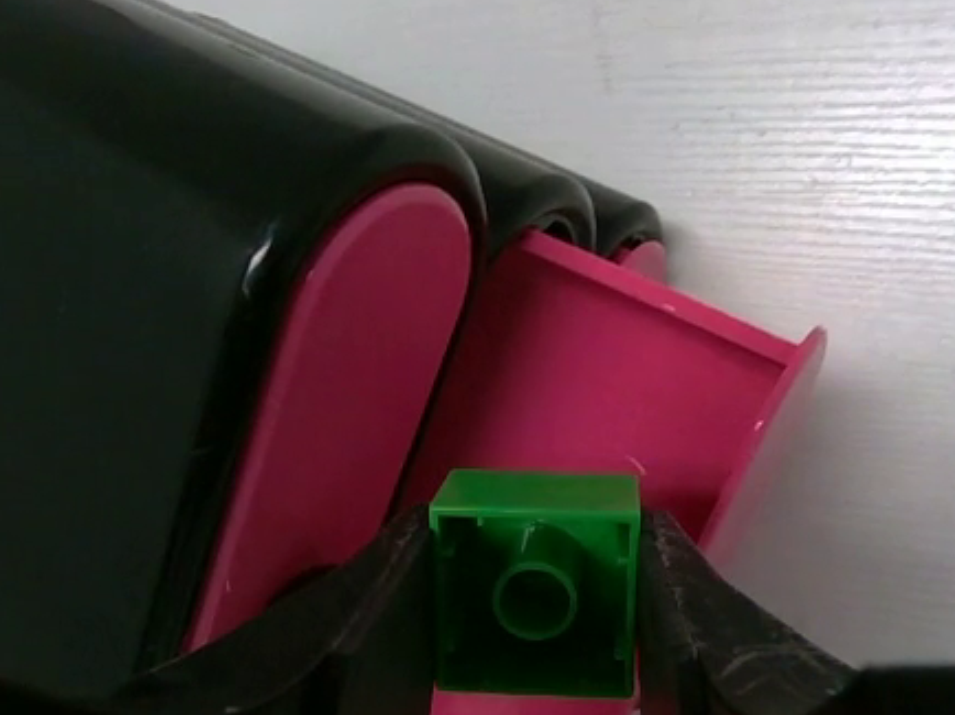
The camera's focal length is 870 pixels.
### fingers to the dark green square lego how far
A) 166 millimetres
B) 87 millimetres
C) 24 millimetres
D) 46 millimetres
C)

